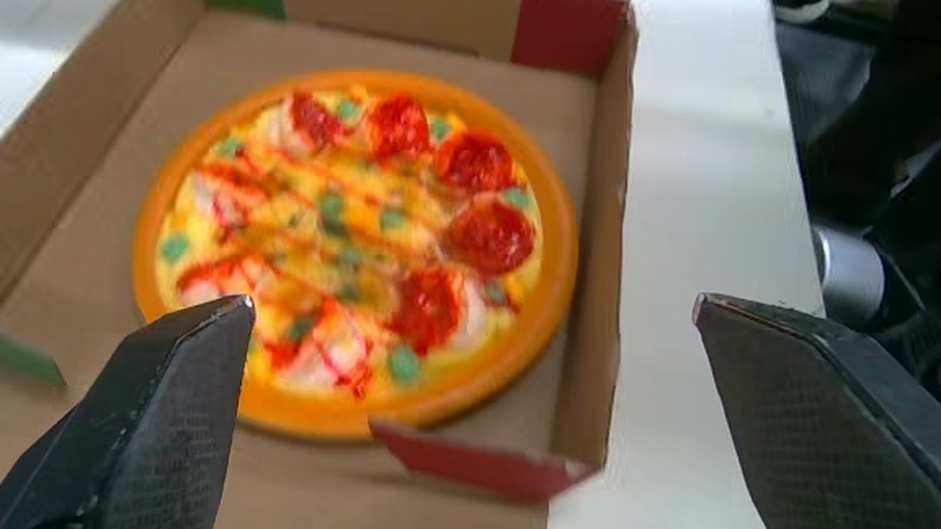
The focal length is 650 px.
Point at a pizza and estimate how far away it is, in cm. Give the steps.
Position in the image: (373, 217)
Edges: (165, 206), (537, 286)
Apparent size = √((537 − 165)² + (286 − 206)²) = 381 px
Actual size ≈ 14.6 cm
Distance = focal length × actual size / apparent size = 650 × 14.6 / 381 = 24.9 cm
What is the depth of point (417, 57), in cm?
32.8
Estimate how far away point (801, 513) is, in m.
0.075
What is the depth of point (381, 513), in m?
0.204
